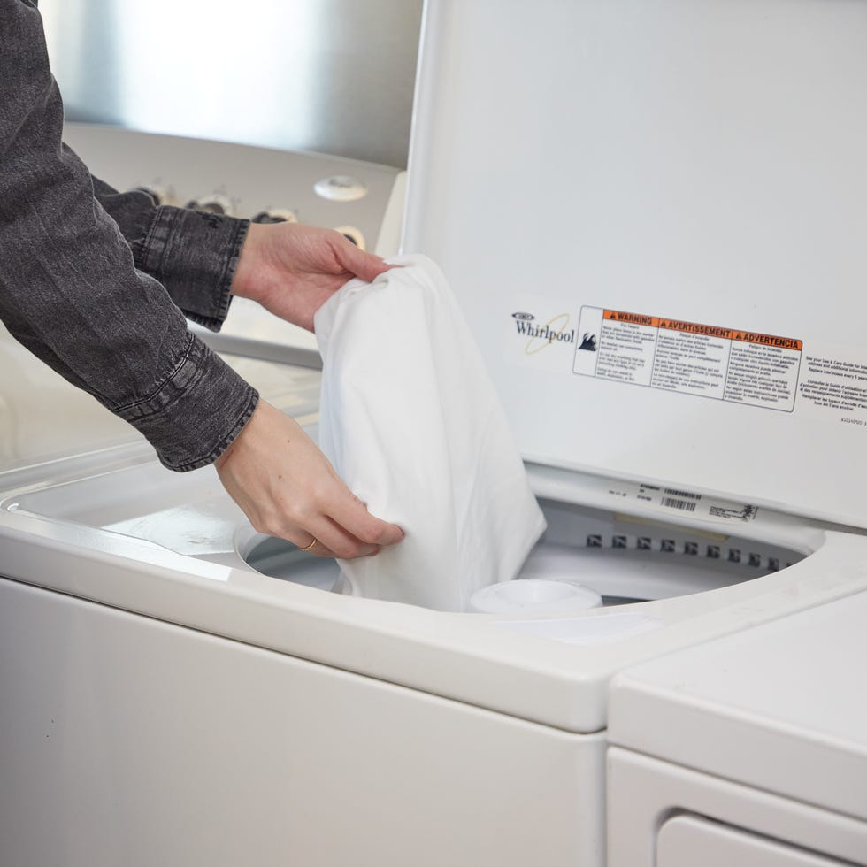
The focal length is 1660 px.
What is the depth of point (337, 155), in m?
1.942
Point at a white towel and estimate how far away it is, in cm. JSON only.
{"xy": [421, 439], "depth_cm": 136.0}
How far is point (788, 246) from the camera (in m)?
1.437
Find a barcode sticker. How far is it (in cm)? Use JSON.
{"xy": [682, 502], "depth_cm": 152.0}
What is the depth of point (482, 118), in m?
1.561
